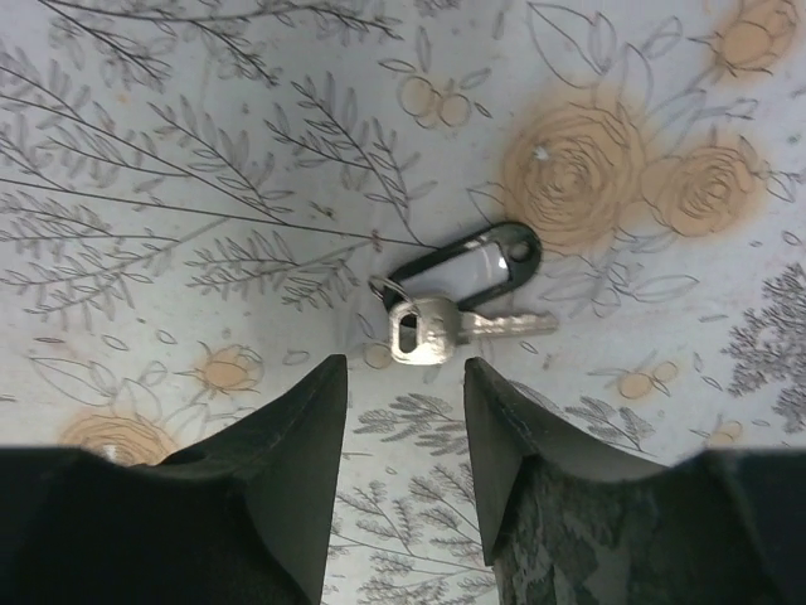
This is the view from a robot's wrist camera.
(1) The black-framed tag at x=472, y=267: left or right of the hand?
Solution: right
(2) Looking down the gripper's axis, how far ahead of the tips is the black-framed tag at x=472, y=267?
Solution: 0.8 inches
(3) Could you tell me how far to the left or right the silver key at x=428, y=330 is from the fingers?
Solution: 0.3 inches right
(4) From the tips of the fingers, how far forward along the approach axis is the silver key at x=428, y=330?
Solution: 0.4 inches
